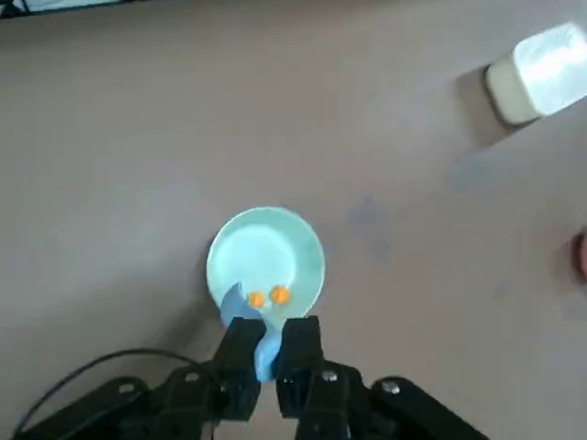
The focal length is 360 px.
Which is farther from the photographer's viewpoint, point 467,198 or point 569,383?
point 569,383

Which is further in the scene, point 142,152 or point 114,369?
point 142,152

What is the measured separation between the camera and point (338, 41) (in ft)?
1.55

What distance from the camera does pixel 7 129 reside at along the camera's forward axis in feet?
1.04

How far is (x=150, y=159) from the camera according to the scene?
36.1 centimetres

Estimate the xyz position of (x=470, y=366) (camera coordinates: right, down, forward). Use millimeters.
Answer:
(246, 205, 490)

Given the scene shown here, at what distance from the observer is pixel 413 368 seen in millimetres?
453

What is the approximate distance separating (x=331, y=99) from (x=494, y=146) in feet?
0.97

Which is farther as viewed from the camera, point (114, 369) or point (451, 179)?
point (451, 179)

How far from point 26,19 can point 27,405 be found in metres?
0.34

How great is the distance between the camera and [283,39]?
1.446 ft

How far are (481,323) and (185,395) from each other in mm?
522

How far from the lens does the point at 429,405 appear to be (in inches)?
3.60

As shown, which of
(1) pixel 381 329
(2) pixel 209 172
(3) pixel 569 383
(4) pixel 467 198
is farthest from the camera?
(3) pixel 569 383

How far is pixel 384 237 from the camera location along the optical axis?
0.46m

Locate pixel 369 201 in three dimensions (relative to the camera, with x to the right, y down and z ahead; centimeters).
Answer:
(9.8, -2.4, 45.9)

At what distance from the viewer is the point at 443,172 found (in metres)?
0.52

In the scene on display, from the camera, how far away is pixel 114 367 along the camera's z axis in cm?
32.5

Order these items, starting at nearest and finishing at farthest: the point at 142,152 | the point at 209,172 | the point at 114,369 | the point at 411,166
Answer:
the point at 114,369 → the point at 142,152 → the point at 209,172 → the point at 411,166

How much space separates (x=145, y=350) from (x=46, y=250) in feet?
0.41

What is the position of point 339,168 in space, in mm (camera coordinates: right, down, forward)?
(57, -65, 447)

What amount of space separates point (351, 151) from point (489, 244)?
0.27 m

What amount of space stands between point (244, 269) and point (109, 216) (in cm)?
14.1
